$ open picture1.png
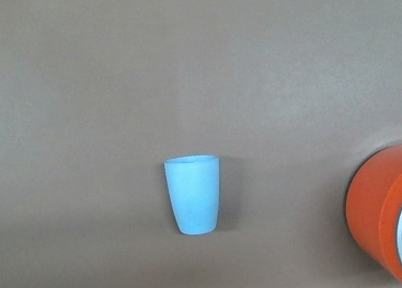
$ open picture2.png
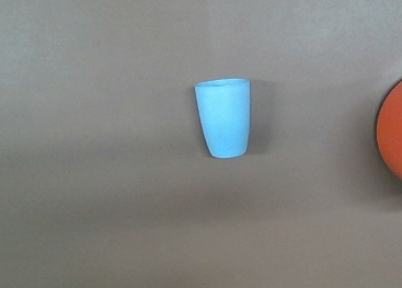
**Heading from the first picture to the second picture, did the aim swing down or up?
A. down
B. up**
A. down

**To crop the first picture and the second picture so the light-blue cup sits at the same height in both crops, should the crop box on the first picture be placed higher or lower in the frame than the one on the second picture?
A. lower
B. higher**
A. lower

